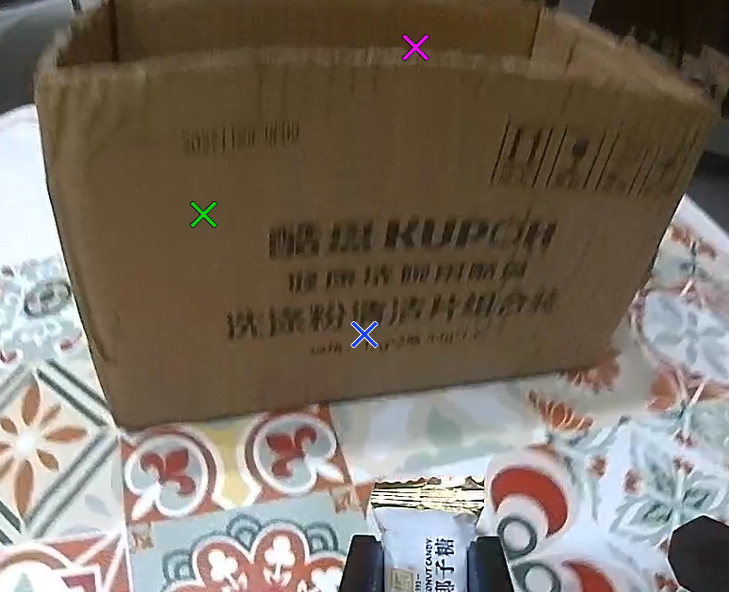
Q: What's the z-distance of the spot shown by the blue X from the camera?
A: 0.22 meters.
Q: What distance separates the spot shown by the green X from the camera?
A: 0.17 meters.
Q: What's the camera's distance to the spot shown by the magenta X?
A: 0.29 meters.
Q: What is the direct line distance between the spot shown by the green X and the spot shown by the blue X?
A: 0.08 meters.
